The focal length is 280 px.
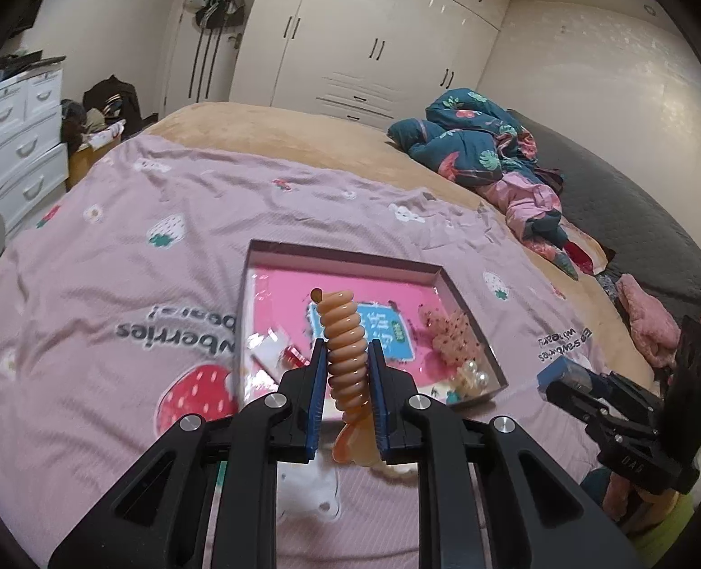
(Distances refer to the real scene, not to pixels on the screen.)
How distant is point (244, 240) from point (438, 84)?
2874 mm

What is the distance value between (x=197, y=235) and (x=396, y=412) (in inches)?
14.28

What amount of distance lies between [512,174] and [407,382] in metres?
1.25

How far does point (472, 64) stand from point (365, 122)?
1.40m

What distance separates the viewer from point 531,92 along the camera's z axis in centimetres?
161.8

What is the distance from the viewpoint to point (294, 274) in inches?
14.45

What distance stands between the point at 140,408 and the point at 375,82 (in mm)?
2826

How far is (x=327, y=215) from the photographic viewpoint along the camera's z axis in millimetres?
486

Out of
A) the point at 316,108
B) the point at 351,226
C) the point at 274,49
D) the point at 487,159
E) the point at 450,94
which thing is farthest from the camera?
the point at 316,108

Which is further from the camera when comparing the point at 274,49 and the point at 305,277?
the point at 274,49

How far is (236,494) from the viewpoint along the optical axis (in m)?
0.04

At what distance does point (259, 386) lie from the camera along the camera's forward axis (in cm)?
23.8

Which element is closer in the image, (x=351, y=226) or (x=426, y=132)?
(x=351, y=226)

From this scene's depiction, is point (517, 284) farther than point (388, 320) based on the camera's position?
Yes

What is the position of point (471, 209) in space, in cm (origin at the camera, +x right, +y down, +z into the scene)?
(43.8, -26.9, 91.3)

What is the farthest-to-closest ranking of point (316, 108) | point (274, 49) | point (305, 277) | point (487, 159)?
point (316, 108) > point (274, 49) > point (487, 159) > point (305, 277)

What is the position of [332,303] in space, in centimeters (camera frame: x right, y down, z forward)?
(-0.7, 0.8, 11.9)

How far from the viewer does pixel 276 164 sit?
0.60m

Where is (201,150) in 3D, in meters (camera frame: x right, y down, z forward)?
(-0.356, -0.321, 0.540)

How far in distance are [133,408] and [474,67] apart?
134.35 inches

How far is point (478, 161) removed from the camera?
1.06 metres

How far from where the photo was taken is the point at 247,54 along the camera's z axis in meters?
1.66

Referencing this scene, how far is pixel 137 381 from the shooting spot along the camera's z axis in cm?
18.8
